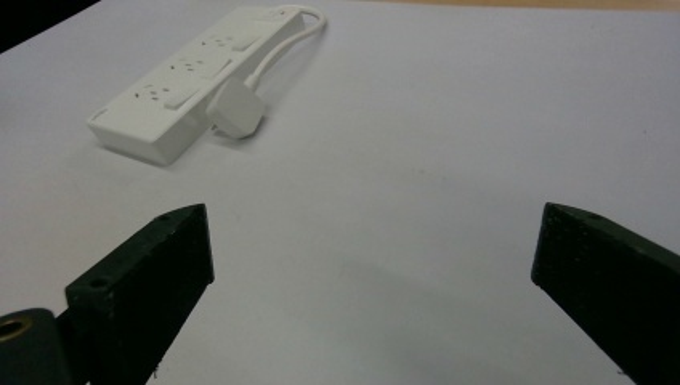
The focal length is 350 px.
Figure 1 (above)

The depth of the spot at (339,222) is 8.0 inches.
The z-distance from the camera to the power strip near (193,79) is 11.6 inches.
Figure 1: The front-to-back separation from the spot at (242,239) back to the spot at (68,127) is 4.7 inches.
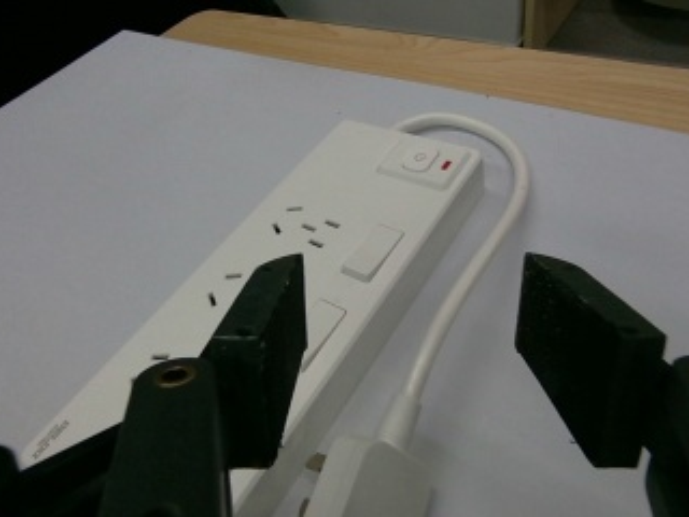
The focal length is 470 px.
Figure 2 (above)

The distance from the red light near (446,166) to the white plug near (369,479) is 5.6 inches.
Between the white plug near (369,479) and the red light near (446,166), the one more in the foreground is the white plug.
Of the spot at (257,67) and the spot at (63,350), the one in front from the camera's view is the spot at (63,350).
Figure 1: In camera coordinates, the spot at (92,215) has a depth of 9.5 inches.
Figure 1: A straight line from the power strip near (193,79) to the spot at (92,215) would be 5.3 inches long.
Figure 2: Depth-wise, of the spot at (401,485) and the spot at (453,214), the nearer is the spot at (401,485).
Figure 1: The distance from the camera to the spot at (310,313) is 6.7 inches.
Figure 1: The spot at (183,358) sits 6.5 inches from the camera.
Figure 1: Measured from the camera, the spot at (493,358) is 5.8 inches away.
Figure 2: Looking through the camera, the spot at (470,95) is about 11.5 inches away.
